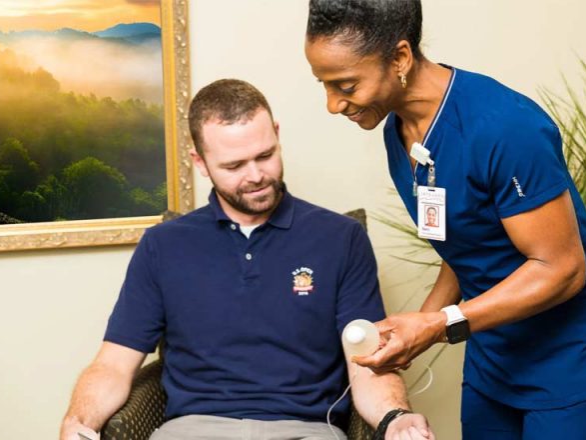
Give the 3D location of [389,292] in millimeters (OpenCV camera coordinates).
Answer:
(336, 251, 2657)

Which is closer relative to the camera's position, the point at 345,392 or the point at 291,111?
the point at 345,392

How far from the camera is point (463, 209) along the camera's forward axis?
1423 millimetres

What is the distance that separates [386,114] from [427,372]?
1496 millimetres

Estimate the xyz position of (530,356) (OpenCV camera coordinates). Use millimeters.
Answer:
(474, 272, 1528)

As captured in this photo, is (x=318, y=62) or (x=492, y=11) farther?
(x=492, y=11)

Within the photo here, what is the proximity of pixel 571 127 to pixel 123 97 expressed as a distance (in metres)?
1.50

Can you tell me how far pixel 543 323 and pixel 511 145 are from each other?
40 cm

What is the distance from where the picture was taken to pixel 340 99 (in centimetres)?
141

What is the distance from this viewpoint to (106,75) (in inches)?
94.0

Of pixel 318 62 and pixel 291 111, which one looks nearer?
pixel 318 62

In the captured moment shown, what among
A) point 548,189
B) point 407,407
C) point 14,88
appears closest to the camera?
point 548,189

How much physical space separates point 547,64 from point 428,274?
2.75ft

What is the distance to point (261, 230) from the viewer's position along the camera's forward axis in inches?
78.9

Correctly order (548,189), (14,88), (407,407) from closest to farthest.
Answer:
1. (548,189)
2. (407,407)
3. (14,88)

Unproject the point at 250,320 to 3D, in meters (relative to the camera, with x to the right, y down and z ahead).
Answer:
(-0.11, 0.25, 1.94)

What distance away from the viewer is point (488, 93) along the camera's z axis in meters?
1.39

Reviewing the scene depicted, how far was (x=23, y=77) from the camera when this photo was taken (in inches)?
92.4

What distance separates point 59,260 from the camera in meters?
2.48

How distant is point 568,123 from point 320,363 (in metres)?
1.31

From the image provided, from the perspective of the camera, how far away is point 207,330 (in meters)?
1.96

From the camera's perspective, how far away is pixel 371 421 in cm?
178

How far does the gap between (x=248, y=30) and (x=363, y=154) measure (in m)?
0.56
